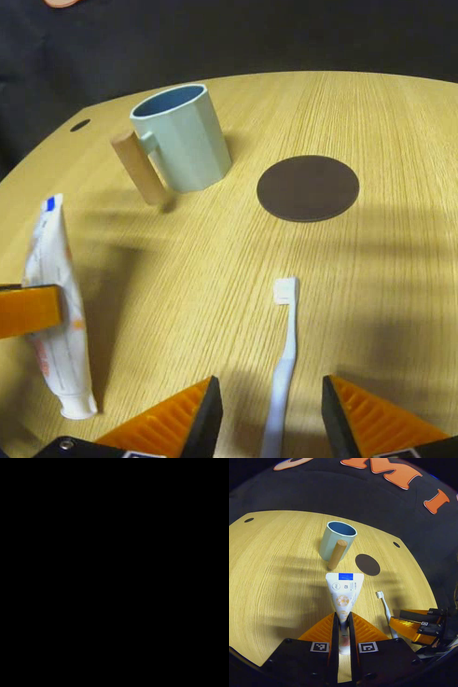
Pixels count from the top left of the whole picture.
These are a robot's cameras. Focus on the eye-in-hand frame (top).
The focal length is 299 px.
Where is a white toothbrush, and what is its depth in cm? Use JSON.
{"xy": [281, 376], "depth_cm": 15.8}
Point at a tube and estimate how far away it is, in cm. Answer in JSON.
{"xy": [64, 355], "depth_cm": 14.6}
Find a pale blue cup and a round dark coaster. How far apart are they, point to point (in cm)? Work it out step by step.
Pale blue cup: at (181, 138), depth ≈ 22.6 cm
Round dark coaster: at (307, 187), depth ≈ 24.7 cm
Difference in the image plane ≈ 11.5 cm
Depth difference = 24.7 - 22.6 = 2.1 cm
Straight-line distance = √(difference in the image plane² + depth difference²) = √(11.5² + 2.1²) = 11.7 cm
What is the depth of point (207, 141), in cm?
24.1
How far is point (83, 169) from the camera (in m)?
0.361
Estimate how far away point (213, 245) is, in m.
0.229
